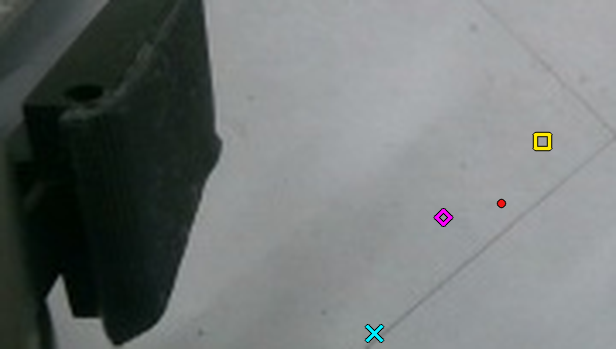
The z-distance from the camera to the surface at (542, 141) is 0.154 m.
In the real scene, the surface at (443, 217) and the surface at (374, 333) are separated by 0.027 m, point to point.
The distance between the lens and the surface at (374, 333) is 0.143 m.
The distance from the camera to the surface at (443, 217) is 0.150 m.
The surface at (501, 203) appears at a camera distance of 0.150 m.
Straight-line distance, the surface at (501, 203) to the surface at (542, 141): 0.017 m.
